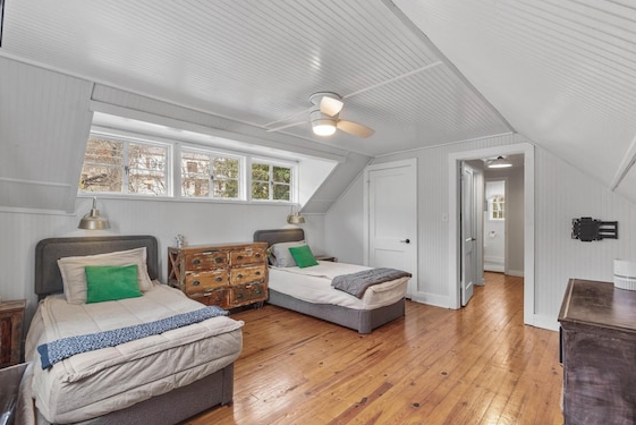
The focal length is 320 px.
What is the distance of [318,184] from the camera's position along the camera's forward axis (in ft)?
17.5

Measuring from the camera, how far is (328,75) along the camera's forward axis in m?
2.39

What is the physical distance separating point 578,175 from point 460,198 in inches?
52.0

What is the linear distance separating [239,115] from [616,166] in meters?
3.16

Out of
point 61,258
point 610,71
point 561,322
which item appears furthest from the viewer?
point 61,258

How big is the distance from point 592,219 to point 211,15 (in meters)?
4.17

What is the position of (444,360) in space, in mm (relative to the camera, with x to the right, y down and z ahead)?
(1166, 1367, 2963)

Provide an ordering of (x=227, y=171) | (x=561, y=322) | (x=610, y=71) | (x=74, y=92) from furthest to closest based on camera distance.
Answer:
1. (x=227, y=171)
2. (x=74, y=92)
3. (x=561, y=322)
4. (x=610, y=71)

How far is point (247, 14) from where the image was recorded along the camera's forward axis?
1689 mm

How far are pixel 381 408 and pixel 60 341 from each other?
2.06 meters

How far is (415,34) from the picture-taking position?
1.85 metres

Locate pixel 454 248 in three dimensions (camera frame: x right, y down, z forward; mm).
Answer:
(1903, 506, 4496)

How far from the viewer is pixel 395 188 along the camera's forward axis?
5179 millimetres

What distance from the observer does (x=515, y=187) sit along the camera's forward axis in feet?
23.6

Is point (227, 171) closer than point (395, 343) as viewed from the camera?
No

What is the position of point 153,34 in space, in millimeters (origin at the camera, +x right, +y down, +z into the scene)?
(-984, -1064, 1862)

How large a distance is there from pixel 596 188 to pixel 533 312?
156cm

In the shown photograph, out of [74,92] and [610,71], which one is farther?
[74,92]

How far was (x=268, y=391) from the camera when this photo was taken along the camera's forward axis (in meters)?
2.41

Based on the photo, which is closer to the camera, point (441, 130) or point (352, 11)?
point (352, 11)

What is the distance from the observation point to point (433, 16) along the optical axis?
1353mm

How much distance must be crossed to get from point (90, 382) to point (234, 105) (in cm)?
247

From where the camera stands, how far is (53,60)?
84.9 inches
